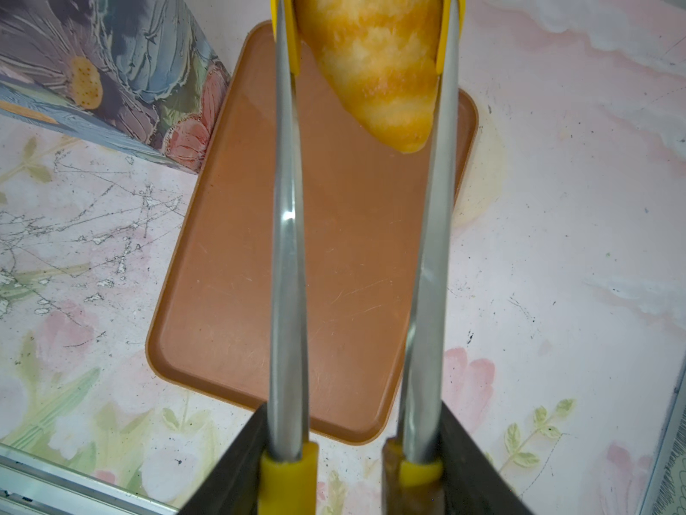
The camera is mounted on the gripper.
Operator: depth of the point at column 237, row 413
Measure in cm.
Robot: 32.4 centimeters.
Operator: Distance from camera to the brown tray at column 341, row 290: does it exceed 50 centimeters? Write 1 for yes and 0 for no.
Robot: 0
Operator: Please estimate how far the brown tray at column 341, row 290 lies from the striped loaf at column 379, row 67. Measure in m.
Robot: 0.241 meters.
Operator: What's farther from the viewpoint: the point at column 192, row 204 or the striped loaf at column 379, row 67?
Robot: The point at column 192, row 204.
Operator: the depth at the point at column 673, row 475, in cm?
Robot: 36.9 centimeters.
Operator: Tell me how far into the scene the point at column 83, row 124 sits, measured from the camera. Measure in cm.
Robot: 20.7 centimeters.
